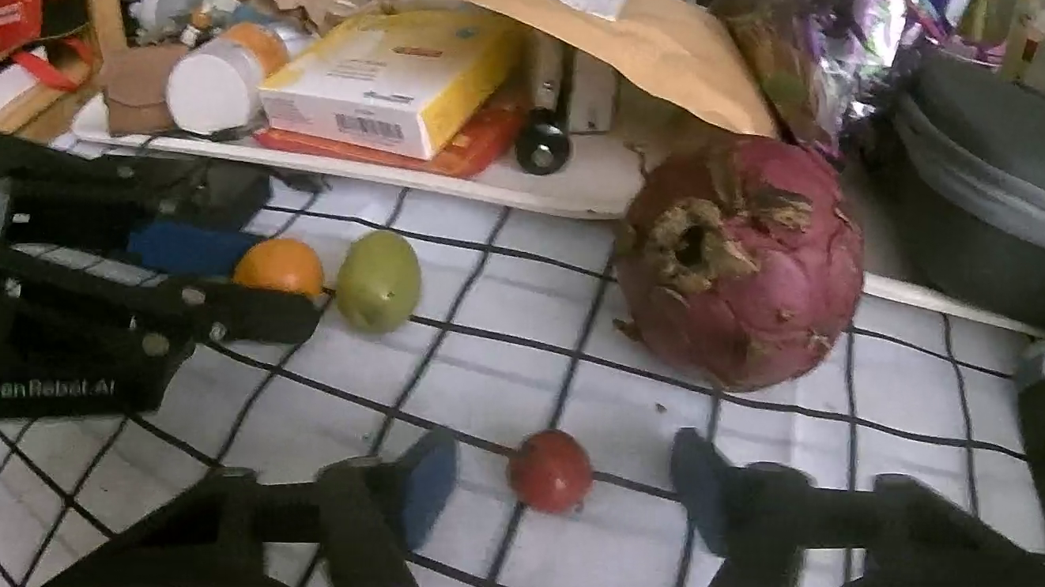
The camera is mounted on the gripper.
Query: Which direction, left or right as seen in the image, should the orange fruit at pixel 281,265 be nudged to get it farther from the big dark-red scaly fruit at pixel 739,269?
Result: Left
Query: If the camera image were flipped horizontally, on which side of the big dark-red scaly fruit at pixel 739,269 would the small red fruit at pixel 551,470 appear, right or left?
Result: Right
Query: If I tell a helper to swap the orange fruit at pixel 281,265 with the small red fruit at pixel 551,470, in which direction would they carry the small red fruit at pixel 551,470 across the image, left or right?
Result: Left
Query: If this photo were turned upside down, which would then appear lower in it: the small red fruit at pixel 551,470 or the orange fruit at pixel 281,265?
Result: The orange fruit
Query: If the items were numbered upward starting from the bottom of the picture, which of the small red fruit at pixel 551,470 or the big dark-red scaly fruit at pixel 739,269 gets the larger number?
Result: The big dark-red scaly fruit
